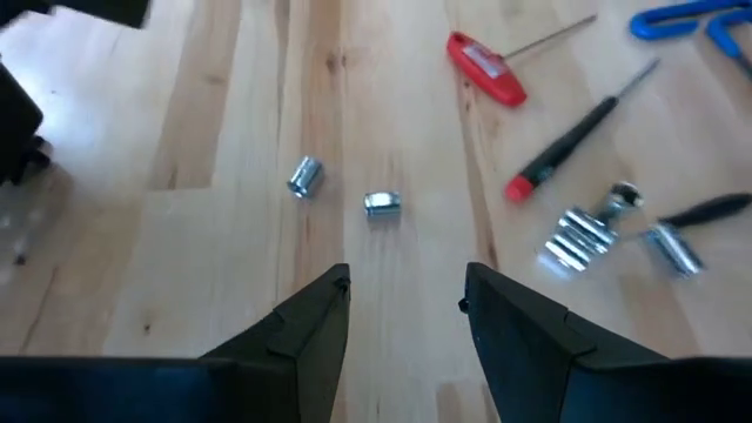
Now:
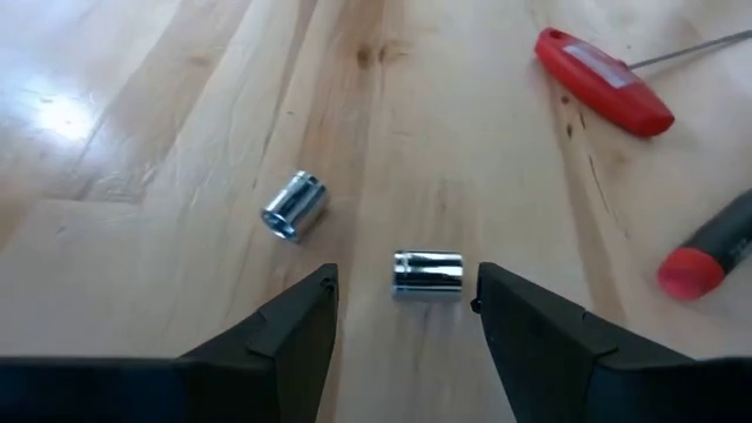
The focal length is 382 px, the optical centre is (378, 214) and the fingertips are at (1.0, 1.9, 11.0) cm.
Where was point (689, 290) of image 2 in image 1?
[519, 198]
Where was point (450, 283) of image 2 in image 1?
[396, 208]
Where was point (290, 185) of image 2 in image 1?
[301, 166]
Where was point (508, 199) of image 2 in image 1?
[429, 157]
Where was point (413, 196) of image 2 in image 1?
[373, 161]
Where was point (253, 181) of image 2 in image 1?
[275, 163]
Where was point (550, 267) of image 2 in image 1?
[452, 194]
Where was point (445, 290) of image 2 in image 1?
[394, 212]
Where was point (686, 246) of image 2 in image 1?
[518, 175]
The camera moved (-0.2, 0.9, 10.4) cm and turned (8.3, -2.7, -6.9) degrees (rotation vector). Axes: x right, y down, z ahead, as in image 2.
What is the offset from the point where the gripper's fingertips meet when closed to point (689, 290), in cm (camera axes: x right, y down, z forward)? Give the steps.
In image 1: (519, 198)
Lens distortion: small
Without the rotation = (519, 198) rotated by (-8.3, 2.7, 6.9) degrees = (539, 272)
Shift in x = 539 - 689 = -150 px
Pixels from centre = 539 - 378 = 161 px
Depth = (focal length * move right - pixels from centre * move ahead) / shift = (382 * (-0.2) - 161 * 10.4) / (-150) = (-76.4 - 1674.4) / (-150) = -1750.8 / (-150) = 11.7 cm
Right of the camera ~ 9.7 cm
Down from the camera ~ 2.4 cm
Offset = (right, down, depth) - fingertips = (9.7, 2.4, 11.7) - (1.0, 1.9, 11.0) = (8.7, 0.5, 0.7) cm
Would closing now pinch that exact spot? no
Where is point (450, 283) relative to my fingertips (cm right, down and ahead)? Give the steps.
In image 1: (396, 208)
Lens distortion: small
Without the rotation = (396, 208) rotated by (-8.3, 2.7, 6.9) degrees = (412, 267)
Shift in x = 412 - 450 = -38 px
Pixels from centre = 412 - 378 = 34 px
Depth = (focal length * move right - pixels from centre * move ahead) / shift = (382 * (-0.2) - 34 * 10.4) / (-38) = (-76.4 - 353.6) / (-38) = -430 / (-38) = 11.3 cm
Right of the camera = (x - centre x) * depth / focal length = (450 - 378) * 11.3 / 382 = 2.1 cm
Down from the camera = (y - centre y) * depth / focal length = (283 - 214) * 11.3 / 382 = 2.0 cm
Offset = (right, down, depth) - fingertips = (2.1, 2.0, 11.3) - (1.0, 1.9, 11.0) = (1.1, 0.1, 0.3) cm
Would closing now pinch that exact spot? yes
